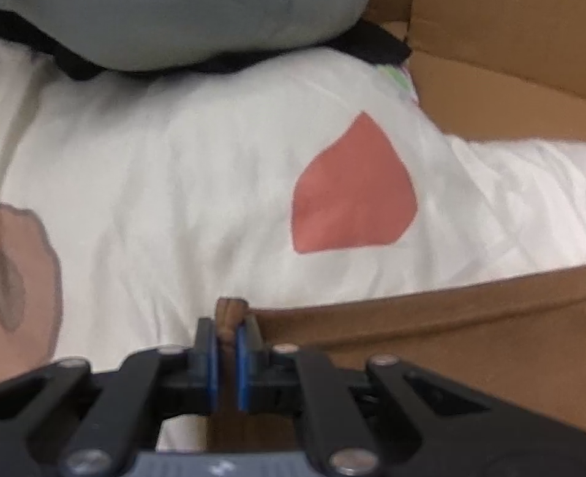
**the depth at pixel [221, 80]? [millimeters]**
206 millimeters.

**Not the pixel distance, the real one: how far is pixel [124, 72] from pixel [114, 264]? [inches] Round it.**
5 inches.

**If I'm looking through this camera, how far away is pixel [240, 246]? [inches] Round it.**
7 inches.

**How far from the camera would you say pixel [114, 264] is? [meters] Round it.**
0.16 meters.

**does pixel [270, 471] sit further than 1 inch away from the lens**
Yes.

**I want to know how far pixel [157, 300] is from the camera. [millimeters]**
158 millimeters.

